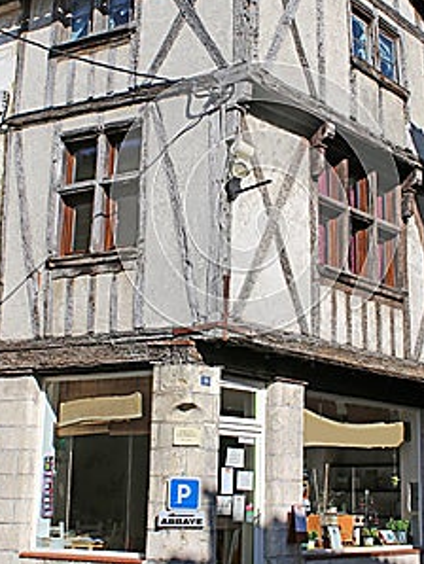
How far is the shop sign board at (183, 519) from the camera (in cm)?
830.5
